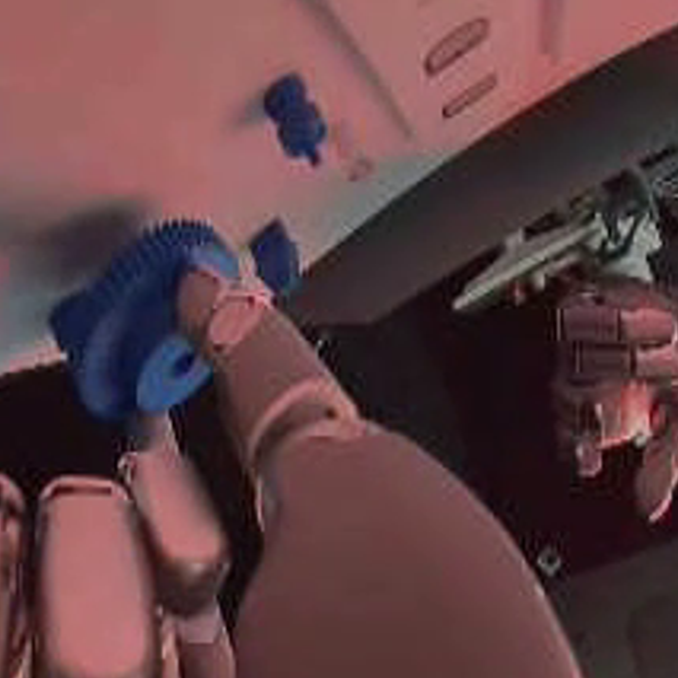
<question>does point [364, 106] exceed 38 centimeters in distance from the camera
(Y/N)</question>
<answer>N</answer>
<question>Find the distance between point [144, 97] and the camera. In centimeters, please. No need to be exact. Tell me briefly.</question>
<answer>The distance from the camera to point [144, 97] is 9 centimeters.</answer>
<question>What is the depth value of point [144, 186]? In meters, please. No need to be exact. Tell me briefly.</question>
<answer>Point [144, 186] sits 0.12 meters from the camera.</answer>
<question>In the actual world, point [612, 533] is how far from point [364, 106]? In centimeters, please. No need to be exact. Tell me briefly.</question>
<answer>Point [364, 106] lies at a distance from point [612, 533] of about 329 centimeters.</answer>
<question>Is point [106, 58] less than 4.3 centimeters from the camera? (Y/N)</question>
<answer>N</answer>
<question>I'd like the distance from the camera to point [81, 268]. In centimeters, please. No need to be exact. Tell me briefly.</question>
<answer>The estimated depth of point [81, 268] from the camera is 13 centimeters.</answer>
